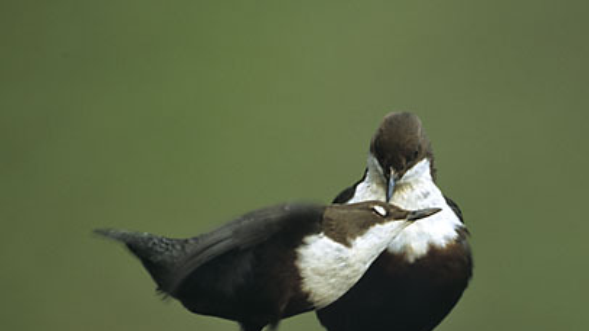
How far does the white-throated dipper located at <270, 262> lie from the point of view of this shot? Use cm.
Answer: 78.7 cm
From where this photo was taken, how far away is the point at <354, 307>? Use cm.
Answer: 92.9 cm
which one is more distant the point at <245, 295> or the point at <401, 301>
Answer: the point at <401, 301>
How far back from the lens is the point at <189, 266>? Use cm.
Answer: 75.9 cm
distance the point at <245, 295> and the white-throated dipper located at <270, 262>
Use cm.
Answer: 2.2 cm
